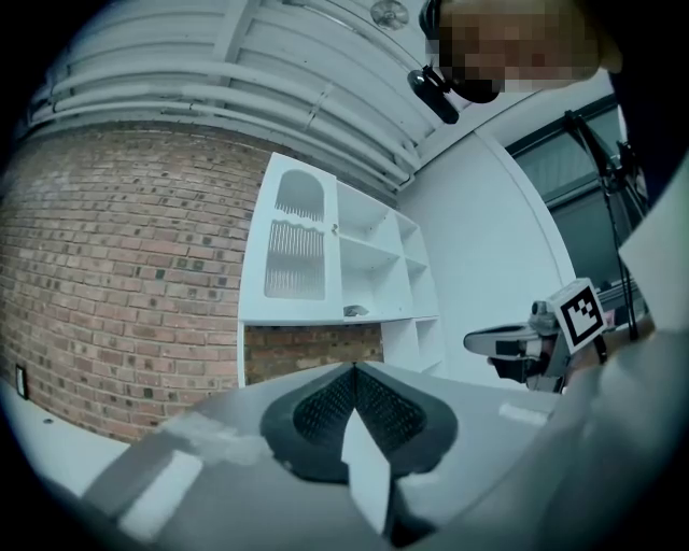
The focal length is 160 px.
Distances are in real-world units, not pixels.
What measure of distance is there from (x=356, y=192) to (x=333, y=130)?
0.62 m

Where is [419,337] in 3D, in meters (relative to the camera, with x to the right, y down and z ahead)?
(0.450, 0.374, 0.953)

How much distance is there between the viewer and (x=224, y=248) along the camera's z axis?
2.046 ft

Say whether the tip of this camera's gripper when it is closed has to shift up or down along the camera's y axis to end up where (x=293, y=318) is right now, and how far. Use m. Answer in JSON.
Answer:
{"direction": "down", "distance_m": 0.052}

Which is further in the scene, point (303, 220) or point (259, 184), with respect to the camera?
point (259, 184)

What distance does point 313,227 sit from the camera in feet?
1.77

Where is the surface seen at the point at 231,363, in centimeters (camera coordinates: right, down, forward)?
(-46.2, 33.6, 52.0)

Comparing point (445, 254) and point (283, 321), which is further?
point (445, 254)

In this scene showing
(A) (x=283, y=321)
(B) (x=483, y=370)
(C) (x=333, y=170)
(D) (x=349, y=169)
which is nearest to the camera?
(A) (x=283, y=321)

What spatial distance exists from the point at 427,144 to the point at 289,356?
6.540ft

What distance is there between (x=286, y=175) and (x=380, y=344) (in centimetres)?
101.1

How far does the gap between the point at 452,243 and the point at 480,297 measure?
453 mm

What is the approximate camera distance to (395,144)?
101.6cm

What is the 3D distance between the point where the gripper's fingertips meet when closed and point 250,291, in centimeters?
36.8

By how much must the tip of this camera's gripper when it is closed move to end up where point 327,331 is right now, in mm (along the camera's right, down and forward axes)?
(-113, 218, 688)

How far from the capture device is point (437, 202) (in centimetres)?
123.7

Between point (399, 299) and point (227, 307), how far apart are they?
2.601 feet

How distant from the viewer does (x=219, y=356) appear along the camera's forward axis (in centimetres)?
50.0

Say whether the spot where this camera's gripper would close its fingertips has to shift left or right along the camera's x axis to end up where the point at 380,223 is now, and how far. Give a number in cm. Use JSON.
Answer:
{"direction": "right", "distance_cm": 19.2}

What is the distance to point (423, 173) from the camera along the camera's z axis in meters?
1.37

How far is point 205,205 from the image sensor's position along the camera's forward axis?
1.966 ft

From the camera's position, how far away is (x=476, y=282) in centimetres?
93.9

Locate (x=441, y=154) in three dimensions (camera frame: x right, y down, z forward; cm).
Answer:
(88.9, -118.9, 119.6)

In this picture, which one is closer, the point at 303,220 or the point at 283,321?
the point at 283,321

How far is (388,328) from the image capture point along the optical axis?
85.7cm

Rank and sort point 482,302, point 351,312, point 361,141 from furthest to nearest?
point 361,141
point 482,302
point 351,312

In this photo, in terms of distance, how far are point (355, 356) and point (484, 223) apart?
1234mm
